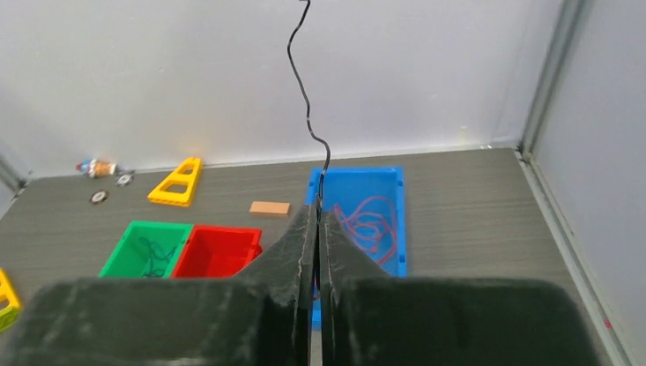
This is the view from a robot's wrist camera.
Could you figure out which of the surface at 57,15 and the surface at 235,309 is farther away?
[1] the surface at 57,15
[2] the surface at 235,309
[1]

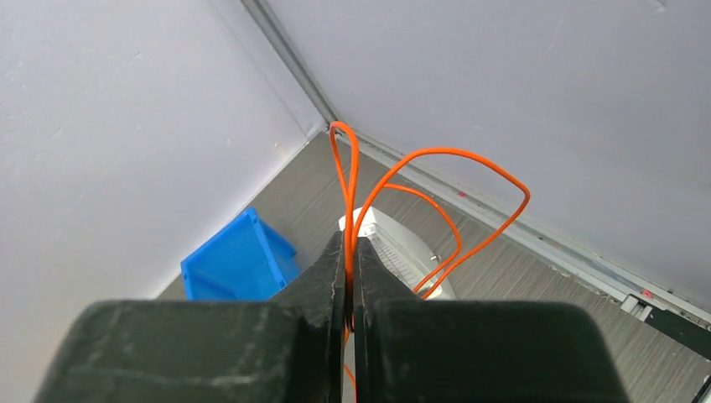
Could you figure out which of the surface at 264,243 and the surface at 172,108 is farther away?
[1] the surface at 264,243
[2] the surface at 172,108
[2]

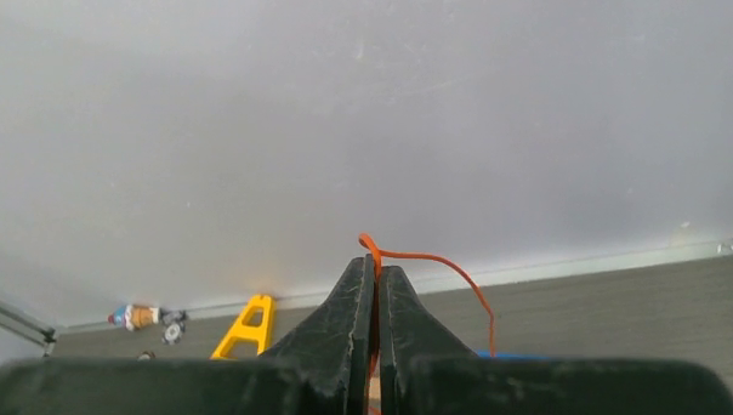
Could you figure out which of the surface at 716,21 and the surface at 304,215 is farther away?
[1] the surface at 304,215
[2] the surface at 716,21
[1]

